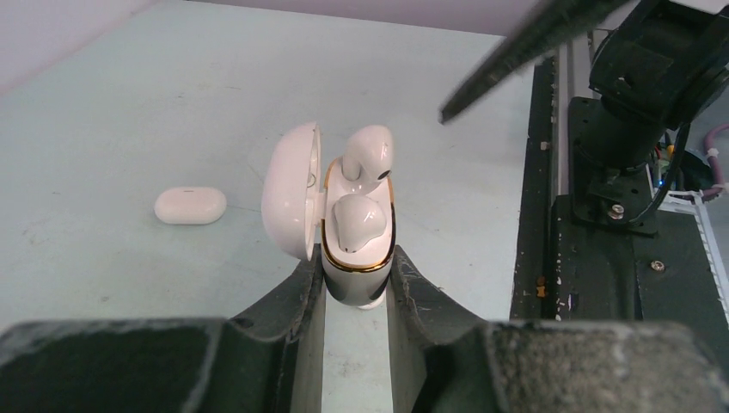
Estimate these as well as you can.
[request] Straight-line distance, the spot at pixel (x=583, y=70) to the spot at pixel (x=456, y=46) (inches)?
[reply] 7.1 inches.
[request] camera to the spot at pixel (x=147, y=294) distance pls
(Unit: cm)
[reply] 31.0 centimetres.
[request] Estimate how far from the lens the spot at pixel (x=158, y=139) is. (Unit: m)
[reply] 0.442 metres.
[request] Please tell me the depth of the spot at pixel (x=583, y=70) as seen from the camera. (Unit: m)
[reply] 0.505 metres.
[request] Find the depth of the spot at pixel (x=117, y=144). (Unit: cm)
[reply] 44.0 centimetres.
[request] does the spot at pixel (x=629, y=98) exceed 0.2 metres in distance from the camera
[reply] Yes.
